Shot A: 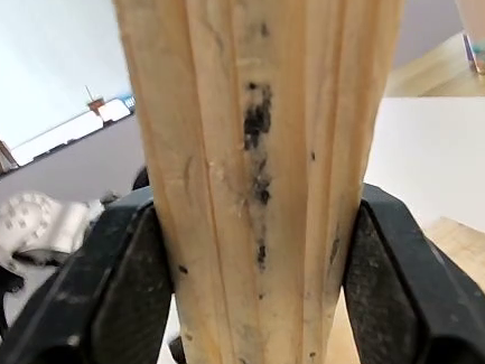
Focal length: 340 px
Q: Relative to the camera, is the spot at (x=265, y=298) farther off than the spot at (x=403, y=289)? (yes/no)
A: Yes
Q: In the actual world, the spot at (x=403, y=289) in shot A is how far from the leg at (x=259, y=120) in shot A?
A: My estimate is 4 centimetres.
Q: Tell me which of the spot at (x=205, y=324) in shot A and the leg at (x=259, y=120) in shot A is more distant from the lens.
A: The spot at (x=205, y=324) in shot A.
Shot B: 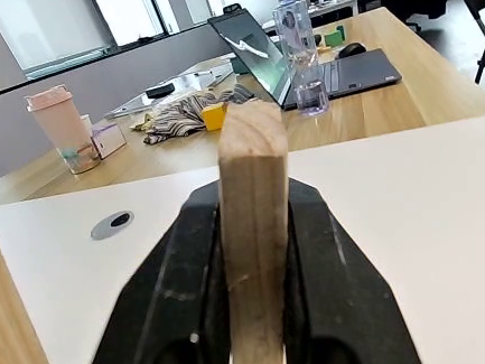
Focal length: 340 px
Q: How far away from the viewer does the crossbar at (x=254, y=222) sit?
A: Close to 7 centimetres.
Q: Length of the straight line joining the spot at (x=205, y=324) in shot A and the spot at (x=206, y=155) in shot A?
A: 5 centimetres or so.
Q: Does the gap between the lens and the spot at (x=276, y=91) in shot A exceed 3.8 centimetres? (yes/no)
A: Yes
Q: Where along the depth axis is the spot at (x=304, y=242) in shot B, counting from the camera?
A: Looks like 7 centimetres.
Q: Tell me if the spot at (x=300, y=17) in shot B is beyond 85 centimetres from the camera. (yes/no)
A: No
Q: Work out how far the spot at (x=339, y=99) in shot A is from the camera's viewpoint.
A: Approximately 6 centimetres.
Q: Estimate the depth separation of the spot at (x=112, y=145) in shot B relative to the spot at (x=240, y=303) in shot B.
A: 76 centimetres.
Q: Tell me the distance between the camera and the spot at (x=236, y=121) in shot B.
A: That's 8 centimetres.
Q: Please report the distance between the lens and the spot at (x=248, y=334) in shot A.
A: It's roughly 8 centimetres from the lens.
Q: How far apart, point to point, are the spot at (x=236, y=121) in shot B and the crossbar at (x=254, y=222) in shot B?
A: Best guess: 2 centimetres.
